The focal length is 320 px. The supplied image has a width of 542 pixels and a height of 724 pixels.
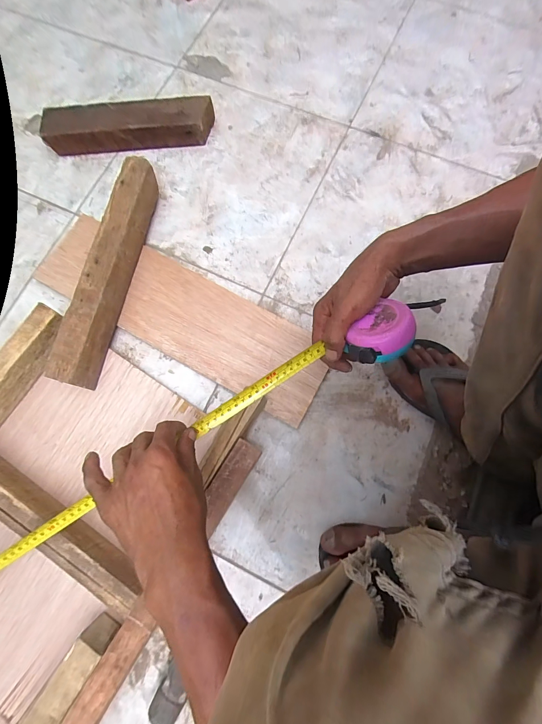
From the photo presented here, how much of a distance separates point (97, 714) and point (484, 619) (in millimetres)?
479

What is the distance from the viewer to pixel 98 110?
56.3cm

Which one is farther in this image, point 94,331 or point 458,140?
point 458,140

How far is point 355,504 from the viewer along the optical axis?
0.476m

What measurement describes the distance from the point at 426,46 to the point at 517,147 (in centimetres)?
29.2

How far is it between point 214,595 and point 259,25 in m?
0.955

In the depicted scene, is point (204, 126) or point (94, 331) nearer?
point (94, 331)

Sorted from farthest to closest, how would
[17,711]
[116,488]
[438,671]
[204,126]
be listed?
[204,126]
[17,711]
[116,488]
[438,671]

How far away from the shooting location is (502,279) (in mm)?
237

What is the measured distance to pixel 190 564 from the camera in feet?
0.798

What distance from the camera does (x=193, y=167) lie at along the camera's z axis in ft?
1.974

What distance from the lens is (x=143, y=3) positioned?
646mm

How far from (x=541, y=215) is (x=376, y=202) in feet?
1.528

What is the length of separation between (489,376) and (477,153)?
1.892 ft

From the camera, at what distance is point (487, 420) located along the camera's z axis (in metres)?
0.347

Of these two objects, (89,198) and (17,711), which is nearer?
(17,711)

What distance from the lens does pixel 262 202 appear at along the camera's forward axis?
59.1 cm

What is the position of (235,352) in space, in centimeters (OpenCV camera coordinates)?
(-5.8, -1.5, 52.2)

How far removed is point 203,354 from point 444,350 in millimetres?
392

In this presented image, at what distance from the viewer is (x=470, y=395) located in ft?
1.140

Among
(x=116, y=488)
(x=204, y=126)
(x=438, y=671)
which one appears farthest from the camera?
(x=204, y=126)

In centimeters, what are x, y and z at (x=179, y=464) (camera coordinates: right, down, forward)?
(-8.7, 9.7, 29.9)

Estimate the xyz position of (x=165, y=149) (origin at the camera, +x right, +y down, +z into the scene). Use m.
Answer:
(-0.199, -0.402, 0.599)
